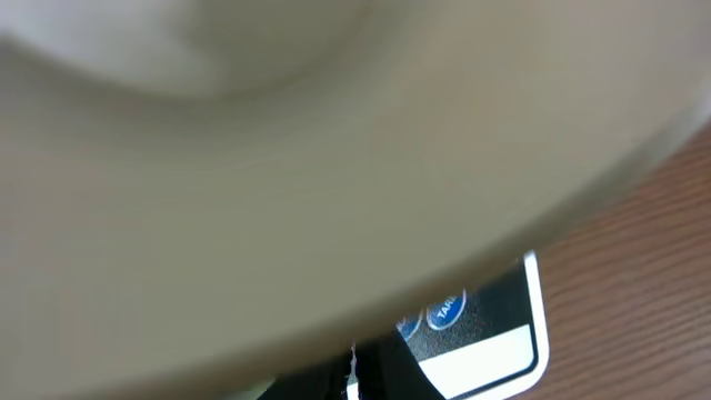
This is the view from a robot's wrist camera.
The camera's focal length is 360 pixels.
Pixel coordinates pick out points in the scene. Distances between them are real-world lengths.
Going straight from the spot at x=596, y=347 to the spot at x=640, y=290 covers 3 centimeters.
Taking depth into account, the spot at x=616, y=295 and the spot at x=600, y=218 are 3 centimeters apart.
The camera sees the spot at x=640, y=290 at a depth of 15 centimeters.
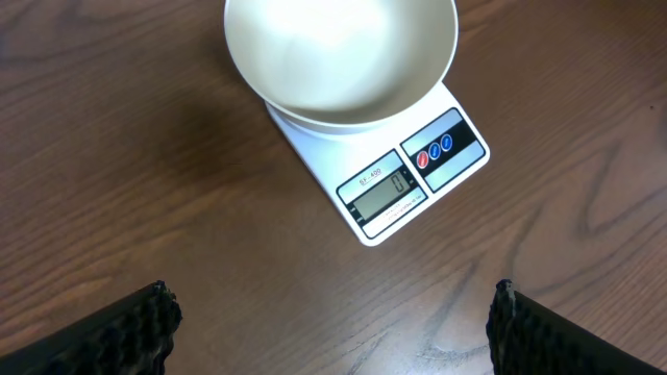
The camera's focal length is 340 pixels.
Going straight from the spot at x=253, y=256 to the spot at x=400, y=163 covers 16 centimeters.
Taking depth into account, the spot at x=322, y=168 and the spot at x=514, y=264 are 20 centimeters apart.
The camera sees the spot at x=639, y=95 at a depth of 36 centimeters.
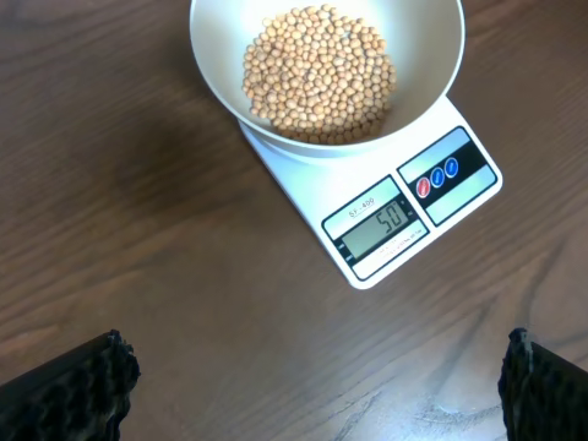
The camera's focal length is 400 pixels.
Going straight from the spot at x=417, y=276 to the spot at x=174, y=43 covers 28 centimeters.
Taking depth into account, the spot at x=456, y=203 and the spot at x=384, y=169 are 6 centimeters apart.
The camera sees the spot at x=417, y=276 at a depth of 31 centimeters.
